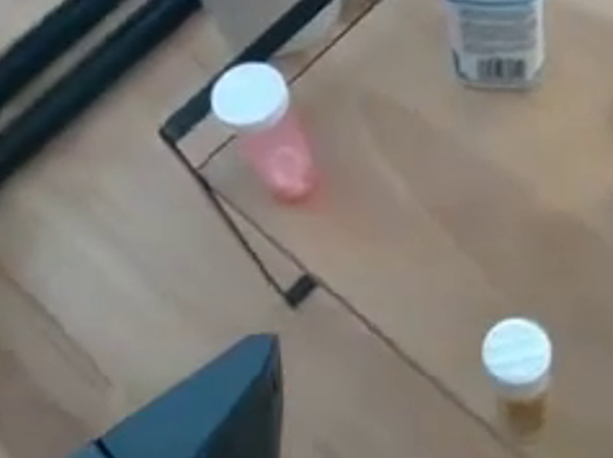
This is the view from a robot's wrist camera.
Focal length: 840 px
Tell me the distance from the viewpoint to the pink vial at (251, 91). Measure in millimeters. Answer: 287 millimeters
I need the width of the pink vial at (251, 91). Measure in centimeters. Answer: 2.3 centimeters
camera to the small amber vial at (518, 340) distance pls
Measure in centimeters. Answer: 22.2 centimeters
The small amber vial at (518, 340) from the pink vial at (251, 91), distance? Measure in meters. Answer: 0.130 meters
